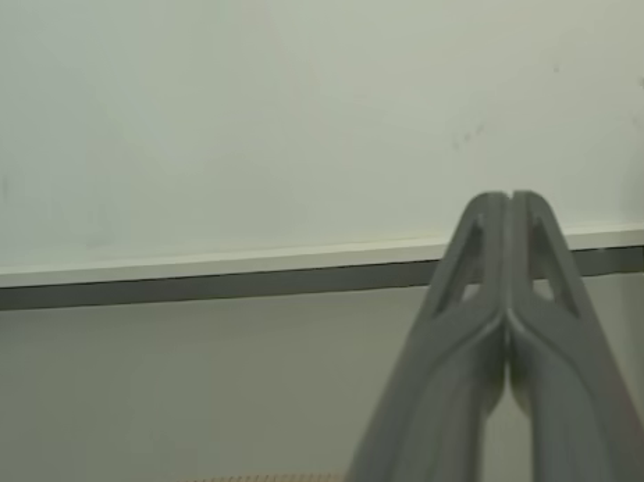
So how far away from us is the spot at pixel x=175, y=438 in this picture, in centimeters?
Roughly 78.0 centimeters.

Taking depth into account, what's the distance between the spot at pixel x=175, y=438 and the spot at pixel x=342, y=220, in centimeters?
Roughly 28.7 centimeters.

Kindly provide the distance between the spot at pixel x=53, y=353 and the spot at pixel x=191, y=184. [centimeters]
Roughly 28.2 centimeters.

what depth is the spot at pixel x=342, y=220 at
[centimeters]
Roughly 82.5 centimeters.

